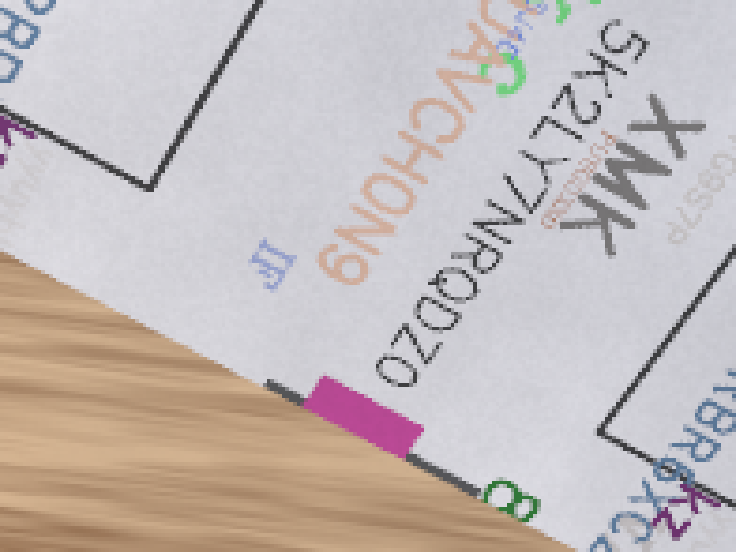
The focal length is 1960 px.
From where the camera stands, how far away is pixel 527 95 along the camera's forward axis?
0.708ft

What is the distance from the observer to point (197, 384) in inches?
9.30

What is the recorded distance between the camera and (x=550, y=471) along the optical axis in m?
0.238

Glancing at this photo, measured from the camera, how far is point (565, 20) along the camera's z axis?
21.2 cm

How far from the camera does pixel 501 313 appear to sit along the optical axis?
8.99 inches

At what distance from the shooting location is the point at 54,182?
0.739ft
